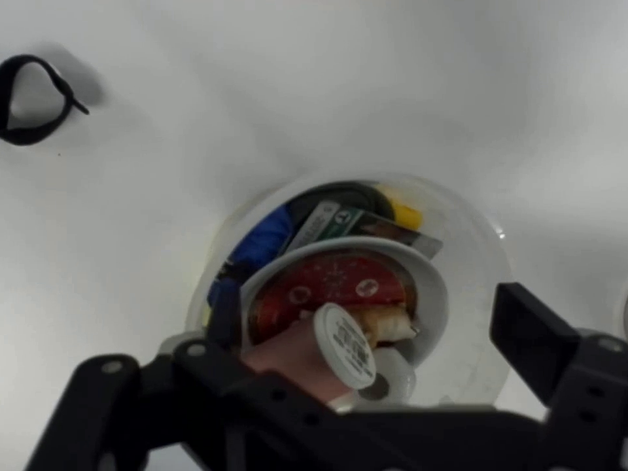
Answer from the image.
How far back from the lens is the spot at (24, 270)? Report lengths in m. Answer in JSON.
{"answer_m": 0.183}
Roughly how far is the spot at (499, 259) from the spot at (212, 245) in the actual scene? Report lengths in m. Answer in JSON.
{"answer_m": 0.148}
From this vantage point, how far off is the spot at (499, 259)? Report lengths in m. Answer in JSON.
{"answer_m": 0.256}
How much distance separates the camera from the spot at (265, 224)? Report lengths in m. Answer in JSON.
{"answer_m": 0.201}
